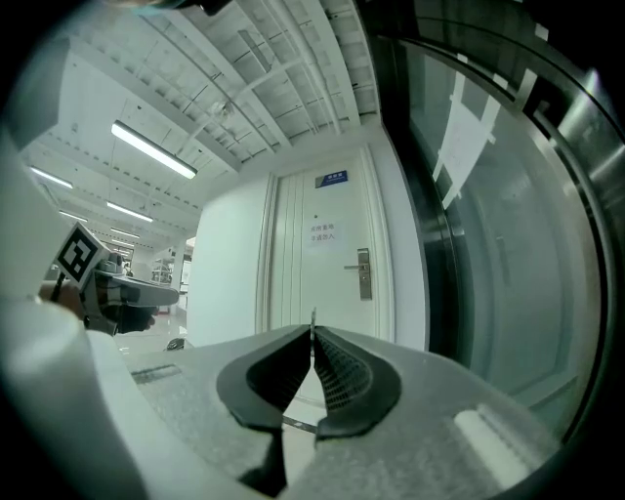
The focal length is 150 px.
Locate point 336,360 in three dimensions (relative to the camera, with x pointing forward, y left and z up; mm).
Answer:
(77, -14, -68)

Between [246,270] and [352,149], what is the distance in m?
1.465

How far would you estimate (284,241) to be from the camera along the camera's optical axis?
1.245 meters

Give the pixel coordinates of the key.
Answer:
[313,314]

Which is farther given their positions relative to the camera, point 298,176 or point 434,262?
point 298,176

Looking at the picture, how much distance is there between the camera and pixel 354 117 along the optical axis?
3.922ft

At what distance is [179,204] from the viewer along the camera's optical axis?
9.260 ft

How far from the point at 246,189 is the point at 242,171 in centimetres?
46.3

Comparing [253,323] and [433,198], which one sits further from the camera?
[253,323]

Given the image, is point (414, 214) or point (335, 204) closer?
point (414, 214)

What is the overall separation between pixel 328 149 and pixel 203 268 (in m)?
2.008

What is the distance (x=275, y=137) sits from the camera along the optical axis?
141.6cm

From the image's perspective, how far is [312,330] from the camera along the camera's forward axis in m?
0.099

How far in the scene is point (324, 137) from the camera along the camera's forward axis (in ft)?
4.444

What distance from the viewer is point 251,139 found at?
155.4cm

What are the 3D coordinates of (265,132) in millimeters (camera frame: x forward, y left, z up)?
(1447, 578, 1402)

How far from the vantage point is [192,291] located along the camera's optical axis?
1.654 meters

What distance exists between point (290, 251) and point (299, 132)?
146.2 cm
